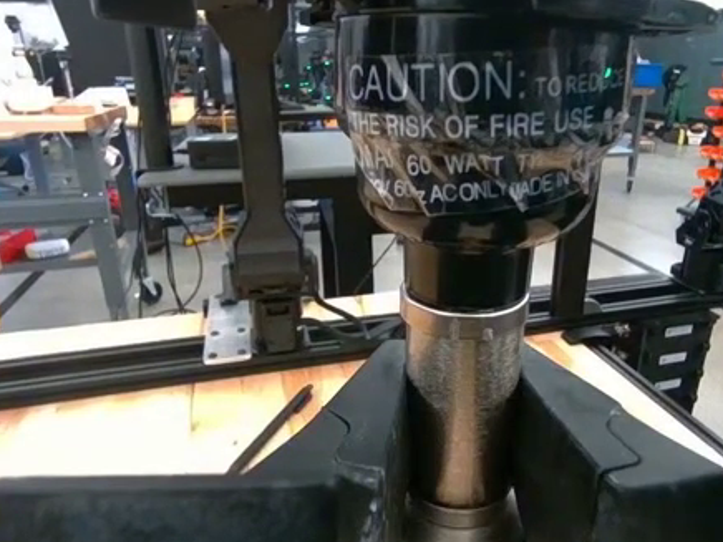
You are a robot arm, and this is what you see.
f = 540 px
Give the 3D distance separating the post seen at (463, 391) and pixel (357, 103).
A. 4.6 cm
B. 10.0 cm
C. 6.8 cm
A.
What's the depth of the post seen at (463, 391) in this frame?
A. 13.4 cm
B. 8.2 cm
B.
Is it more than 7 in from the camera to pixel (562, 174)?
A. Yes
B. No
B.
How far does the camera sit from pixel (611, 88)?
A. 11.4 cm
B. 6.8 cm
B.
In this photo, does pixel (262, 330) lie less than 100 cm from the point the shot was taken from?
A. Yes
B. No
A.
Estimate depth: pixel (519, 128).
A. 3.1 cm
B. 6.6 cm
B.
